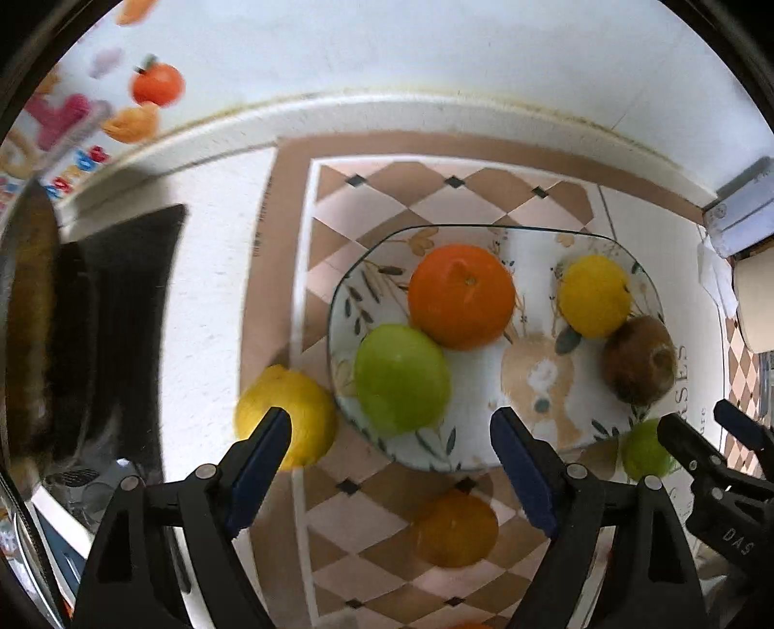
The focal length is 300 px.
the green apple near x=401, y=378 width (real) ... 5.0 cm
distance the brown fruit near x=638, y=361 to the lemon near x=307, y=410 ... 20.6 cm
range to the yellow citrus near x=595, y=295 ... 15.5 cm
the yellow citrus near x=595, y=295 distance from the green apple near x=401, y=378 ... 13.3 cm
